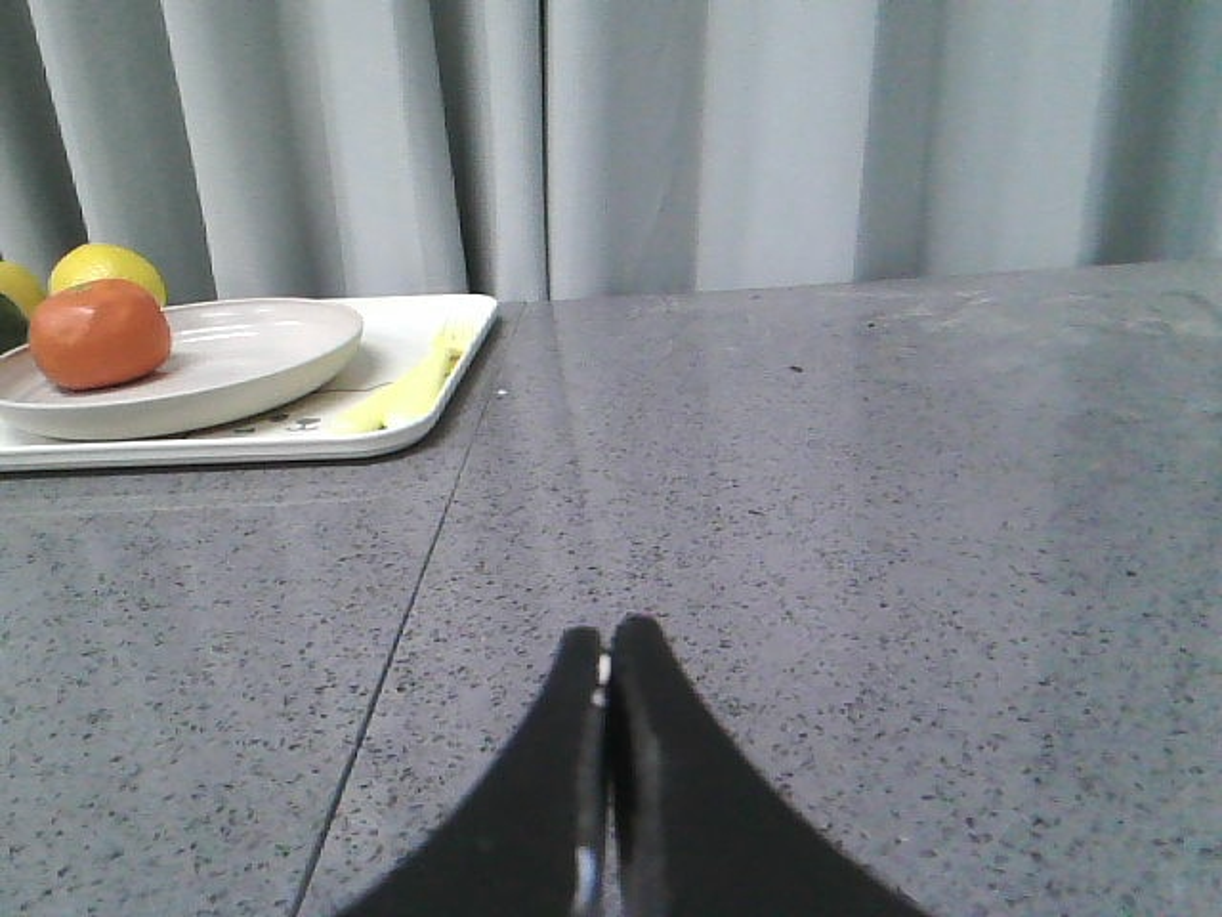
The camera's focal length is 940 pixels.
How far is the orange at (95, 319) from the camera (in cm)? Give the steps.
Actual size: about 5.8 cm
Edges: (86, 283), (111, 385)
Size in the image = sqrt((111 - 86)^2 + (385 - 283)^2) = 105 px
Distance from the camera = focal length * actual size / size in the image = 940 * 5.8 / 105 = 51.9 cm
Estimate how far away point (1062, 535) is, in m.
0.34
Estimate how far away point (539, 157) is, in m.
0.68
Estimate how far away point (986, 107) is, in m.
0.67
